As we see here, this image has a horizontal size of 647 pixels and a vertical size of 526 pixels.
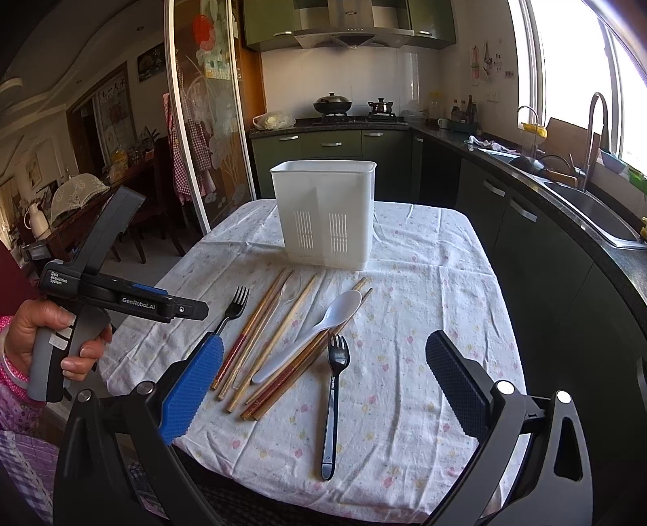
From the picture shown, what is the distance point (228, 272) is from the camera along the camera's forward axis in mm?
415

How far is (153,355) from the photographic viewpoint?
273 millimetres

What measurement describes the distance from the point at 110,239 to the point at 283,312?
0.768ft

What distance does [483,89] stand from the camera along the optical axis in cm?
119.7

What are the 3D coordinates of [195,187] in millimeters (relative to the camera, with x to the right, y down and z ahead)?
(-646, -412, 1123)

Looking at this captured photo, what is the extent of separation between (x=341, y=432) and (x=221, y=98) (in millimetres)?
1818

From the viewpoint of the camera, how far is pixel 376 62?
1.703 m

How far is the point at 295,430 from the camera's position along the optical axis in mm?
202

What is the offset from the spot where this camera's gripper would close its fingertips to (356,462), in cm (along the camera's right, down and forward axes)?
(3.1, 13.7, 4.2)

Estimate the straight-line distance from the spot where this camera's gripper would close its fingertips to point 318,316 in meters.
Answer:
0.193

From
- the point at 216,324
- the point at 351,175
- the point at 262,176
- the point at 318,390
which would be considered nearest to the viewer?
the point at 318,390

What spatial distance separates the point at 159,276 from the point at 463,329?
1989 mm

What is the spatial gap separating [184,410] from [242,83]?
7.172 feet

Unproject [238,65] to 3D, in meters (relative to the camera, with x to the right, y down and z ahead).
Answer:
(-0.649, -1.587, 1.401)

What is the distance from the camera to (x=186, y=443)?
0.594ft

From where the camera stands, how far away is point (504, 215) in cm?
64.8

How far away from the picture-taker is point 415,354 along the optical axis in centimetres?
25.9

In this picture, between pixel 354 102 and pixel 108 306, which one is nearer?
pixel 108 306

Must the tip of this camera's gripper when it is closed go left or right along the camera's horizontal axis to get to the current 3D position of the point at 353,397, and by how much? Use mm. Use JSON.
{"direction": "right", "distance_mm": 32}

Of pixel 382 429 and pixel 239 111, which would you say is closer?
pixel 382 429

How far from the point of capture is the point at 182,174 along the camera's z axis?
132.9cm

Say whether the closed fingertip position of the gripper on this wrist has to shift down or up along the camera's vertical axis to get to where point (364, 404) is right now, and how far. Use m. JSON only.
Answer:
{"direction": "down", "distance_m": 0.099}

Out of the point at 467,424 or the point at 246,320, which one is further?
the point at 246,320

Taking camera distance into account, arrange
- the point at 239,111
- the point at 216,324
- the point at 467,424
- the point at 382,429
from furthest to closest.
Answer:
the point at 239,111, the point at 216,324, the point at 382,429, the point at 467,424

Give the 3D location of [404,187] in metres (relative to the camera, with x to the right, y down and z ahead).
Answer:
(0.691, -0.667, 1.927)

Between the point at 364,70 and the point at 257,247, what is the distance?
227.8 cm

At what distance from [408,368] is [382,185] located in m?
1.913
